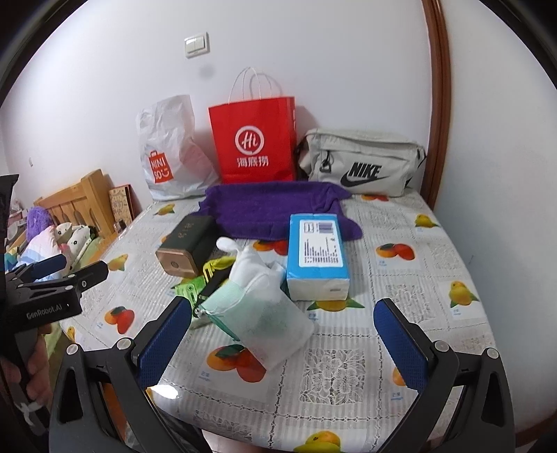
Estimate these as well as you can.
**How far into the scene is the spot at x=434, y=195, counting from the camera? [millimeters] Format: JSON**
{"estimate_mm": 640}

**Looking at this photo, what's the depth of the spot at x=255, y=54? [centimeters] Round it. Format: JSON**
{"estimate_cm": 49}

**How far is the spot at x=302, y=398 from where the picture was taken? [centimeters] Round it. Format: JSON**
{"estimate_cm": 20}

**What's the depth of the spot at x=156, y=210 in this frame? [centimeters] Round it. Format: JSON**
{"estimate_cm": 60}

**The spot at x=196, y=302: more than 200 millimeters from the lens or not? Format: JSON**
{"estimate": true}

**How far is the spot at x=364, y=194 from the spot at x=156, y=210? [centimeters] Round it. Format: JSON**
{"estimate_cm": 65}

